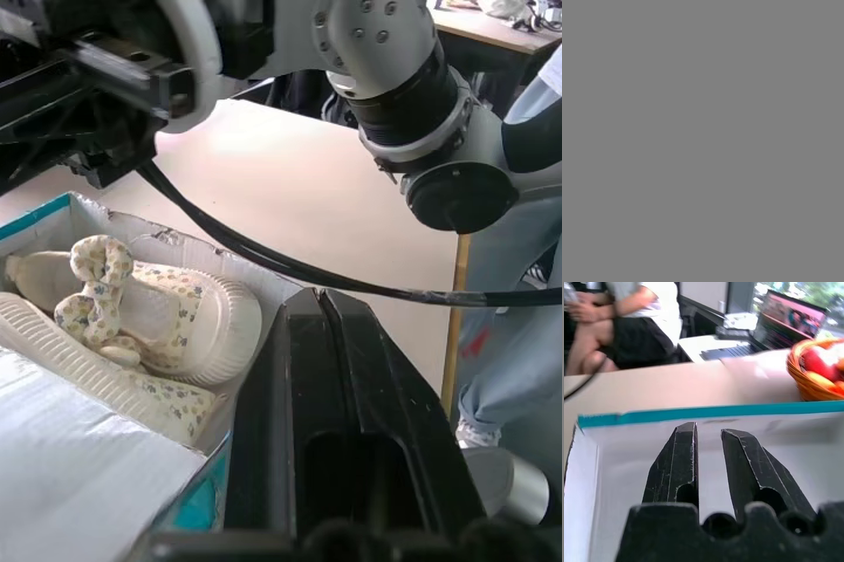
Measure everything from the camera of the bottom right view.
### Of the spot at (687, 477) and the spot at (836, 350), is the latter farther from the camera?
yes

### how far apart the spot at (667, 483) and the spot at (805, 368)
~425mm

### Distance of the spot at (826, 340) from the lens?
~458mm

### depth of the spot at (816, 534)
~63mm

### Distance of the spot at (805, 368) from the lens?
~424mm

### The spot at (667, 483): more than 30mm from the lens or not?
yes

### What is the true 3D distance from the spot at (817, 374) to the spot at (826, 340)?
~111mm

